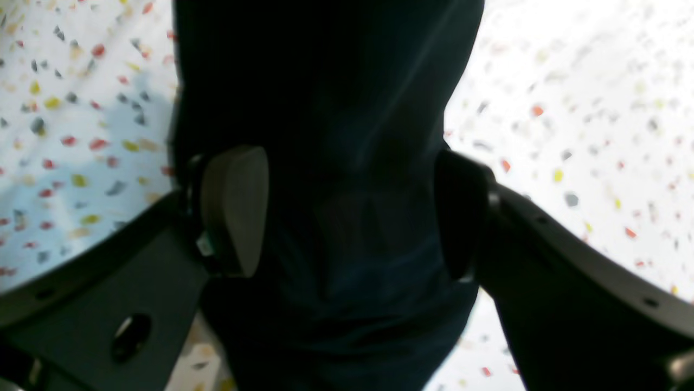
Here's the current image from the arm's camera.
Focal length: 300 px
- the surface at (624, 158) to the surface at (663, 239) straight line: 78 mm.
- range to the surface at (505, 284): 72 mm.
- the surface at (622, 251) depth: 256 mm.
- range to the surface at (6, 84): 244 mm.
